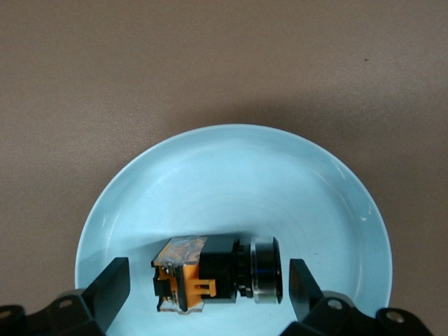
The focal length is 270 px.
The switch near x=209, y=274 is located 1 inch from the end effector's fingertips.
